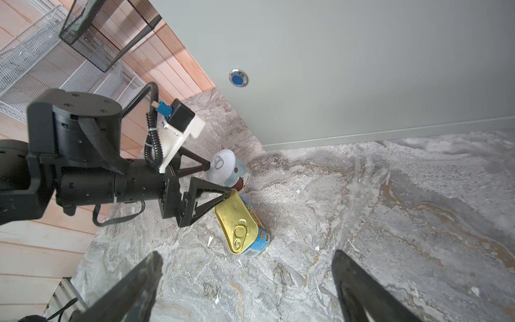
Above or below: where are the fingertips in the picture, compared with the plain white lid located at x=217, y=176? below
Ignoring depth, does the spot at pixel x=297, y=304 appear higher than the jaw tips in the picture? no
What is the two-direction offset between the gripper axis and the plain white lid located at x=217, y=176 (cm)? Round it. 5 to the left, then 10 down
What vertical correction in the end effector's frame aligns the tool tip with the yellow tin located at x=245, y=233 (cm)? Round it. 13 down
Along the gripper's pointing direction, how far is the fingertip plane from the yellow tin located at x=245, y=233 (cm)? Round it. 13
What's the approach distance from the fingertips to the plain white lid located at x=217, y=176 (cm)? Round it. 24
